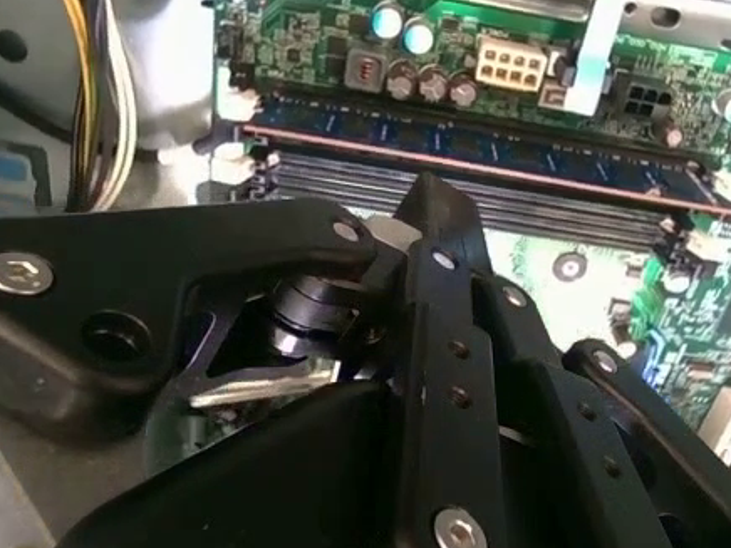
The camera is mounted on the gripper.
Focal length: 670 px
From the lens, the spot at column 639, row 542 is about 71 mm away.
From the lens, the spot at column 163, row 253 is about 86 mm away.
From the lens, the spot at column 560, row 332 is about 241 mm away.
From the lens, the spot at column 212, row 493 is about 67 mm away.
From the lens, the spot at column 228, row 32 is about 188 mm away.
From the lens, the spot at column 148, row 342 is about 73 mm away.
